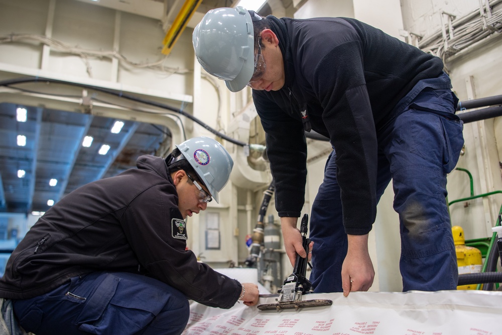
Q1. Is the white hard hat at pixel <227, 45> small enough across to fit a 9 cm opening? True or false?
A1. False.

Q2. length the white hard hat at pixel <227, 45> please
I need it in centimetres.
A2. That's around 28 cm.

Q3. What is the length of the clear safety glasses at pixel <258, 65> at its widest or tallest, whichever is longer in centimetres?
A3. I'd put the clear safety glasses at pixel <258, 65> at 16 cm.

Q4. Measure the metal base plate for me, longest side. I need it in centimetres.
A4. close to 23 cm

